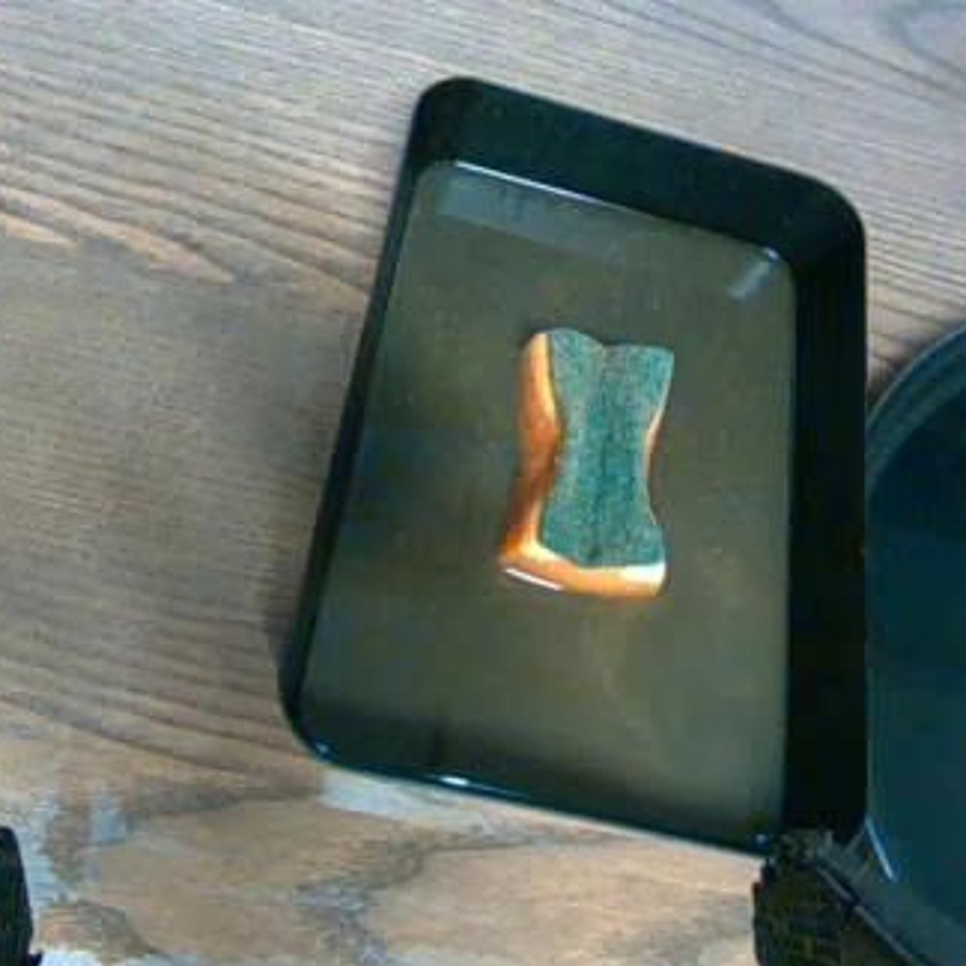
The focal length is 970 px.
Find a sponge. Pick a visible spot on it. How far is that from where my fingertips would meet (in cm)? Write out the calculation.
Where the fingertips would meet: at (386, 881), depth ≈ 9.5 cm
Sponge: at (582, 547), depth ≈ 32.4 cm
Ahead = object depth − fingertip depth = 32.4 − 9.5 = 22.9 cm
Right of the fingertips ≈ 6.3 cm
Down from the fingertips ≈ -3.1 cm
Straight-line distance = √(ahead² + right² + down²) = √(22.9² + 6.3² + (-3.1)²) = 24.0 cm
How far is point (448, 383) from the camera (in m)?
0.365
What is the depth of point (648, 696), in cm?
33.6
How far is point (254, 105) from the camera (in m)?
0.397
